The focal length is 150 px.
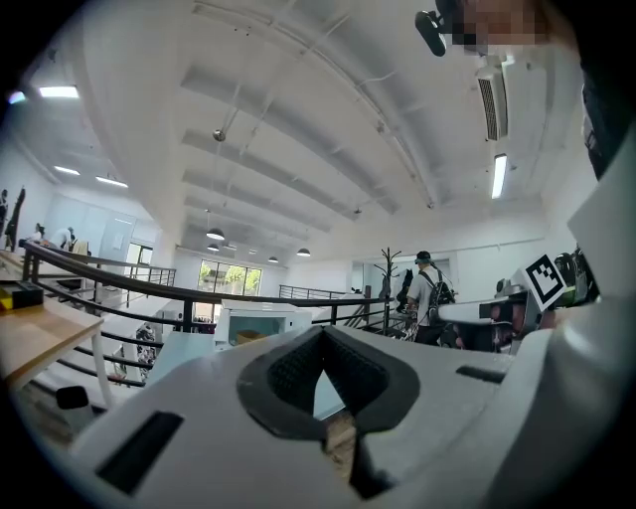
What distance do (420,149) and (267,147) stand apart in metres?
3.022

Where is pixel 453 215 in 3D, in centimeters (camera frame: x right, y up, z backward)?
(369.6, 103.3, -328.5)

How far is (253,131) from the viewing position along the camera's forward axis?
6.106 feet

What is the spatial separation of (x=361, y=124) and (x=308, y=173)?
1759mm

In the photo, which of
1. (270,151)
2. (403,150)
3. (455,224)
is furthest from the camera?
(455,224)

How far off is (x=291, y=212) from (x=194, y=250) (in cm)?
418.6

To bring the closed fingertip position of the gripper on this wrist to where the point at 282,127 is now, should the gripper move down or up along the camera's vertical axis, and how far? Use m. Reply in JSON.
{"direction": "up", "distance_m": 2.162}

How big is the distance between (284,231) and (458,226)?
579.8 centimetres

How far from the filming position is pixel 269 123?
1.937 m

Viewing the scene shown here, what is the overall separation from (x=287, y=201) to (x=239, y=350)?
16.085 ft

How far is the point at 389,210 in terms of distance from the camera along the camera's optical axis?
432.8 centimetres

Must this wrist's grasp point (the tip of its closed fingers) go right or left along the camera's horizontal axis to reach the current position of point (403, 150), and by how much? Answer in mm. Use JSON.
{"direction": "right", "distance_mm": 1405}

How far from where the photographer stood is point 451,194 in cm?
301.2

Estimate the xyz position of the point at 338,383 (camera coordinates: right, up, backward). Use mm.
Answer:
(12, -85, -79)

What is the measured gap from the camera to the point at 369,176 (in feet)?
10.899

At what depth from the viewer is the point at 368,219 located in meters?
5.119

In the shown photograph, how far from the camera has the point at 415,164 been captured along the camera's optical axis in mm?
2337

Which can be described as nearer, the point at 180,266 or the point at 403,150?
the point at 403,150

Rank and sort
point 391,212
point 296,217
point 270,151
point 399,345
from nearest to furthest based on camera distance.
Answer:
point 399,345, point 270,151, point 391,212, point 296,217

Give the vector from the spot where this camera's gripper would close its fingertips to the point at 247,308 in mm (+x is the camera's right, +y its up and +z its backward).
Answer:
(-359, -221, -557)

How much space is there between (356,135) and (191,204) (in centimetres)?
513.9

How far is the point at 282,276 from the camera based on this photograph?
6056mm

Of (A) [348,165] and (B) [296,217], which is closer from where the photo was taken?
(A) [348,165]

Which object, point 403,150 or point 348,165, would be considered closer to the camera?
point 403,150

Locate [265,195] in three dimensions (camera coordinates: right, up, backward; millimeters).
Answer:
(-1653, 1751, -4286)

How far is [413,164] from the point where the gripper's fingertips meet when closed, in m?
3.310

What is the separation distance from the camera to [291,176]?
3.643m
